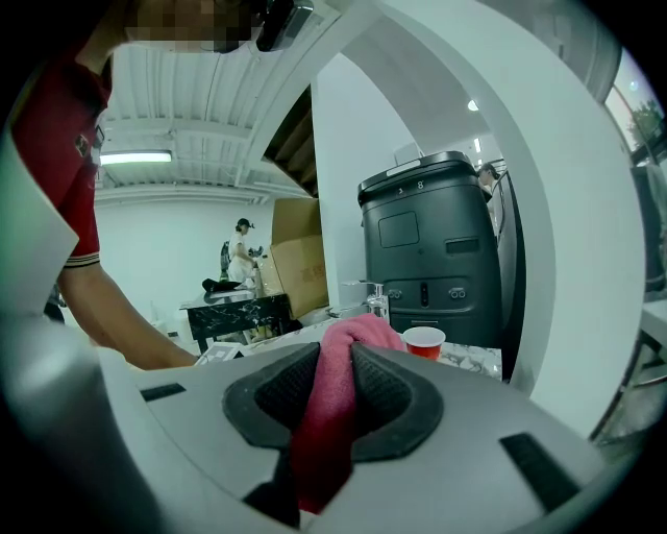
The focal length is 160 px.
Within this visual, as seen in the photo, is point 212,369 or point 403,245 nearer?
point 212,369

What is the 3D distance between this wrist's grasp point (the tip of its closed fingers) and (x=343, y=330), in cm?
1.4

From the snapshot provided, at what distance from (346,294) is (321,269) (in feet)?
0.86

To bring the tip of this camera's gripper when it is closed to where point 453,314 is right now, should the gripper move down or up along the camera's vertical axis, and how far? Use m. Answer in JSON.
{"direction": "down", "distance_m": 0.115}

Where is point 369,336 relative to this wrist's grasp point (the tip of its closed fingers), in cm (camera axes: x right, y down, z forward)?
(3.1, -0.2, 0.0)

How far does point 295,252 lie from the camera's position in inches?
37.16

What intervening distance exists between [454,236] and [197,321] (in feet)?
3.61

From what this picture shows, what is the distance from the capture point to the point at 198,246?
2.49 meters

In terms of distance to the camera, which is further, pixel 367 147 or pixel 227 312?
pixel 367 147

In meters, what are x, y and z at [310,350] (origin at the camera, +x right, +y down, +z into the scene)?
(-0.016, 0.055, 0.094)

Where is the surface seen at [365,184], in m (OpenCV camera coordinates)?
(0.125, -0.344, 0.610)

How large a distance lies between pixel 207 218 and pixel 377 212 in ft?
11.46

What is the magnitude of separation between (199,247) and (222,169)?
5.093 ft

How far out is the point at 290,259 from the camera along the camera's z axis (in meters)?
0.92

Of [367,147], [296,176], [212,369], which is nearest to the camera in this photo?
[212,369]

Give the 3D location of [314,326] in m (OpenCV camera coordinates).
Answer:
(-0.063, 0.180, 0.444)

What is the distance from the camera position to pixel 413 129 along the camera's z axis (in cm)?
253.4

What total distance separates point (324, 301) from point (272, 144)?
2.30 m

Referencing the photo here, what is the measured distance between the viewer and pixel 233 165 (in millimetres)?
2193

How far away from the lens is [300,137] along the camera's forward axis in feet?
5.57

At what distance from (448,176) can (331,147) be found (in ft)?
2.47

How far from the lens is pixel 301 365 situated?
0.08 metres

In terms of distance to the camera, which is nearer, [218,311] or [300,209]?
[218,311]

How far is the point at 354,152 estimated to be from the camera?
1015mm

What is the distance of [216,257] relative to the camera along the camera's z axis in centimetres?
270.8

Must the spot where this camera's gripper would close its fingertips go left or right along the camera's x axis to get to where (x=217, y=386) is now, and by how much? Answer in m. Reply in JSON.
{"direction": "left", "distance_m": 0.038}

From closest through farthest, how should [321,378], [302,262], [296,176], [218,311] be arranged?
[321,378] → [218,311] → [302,262] → [296,176]
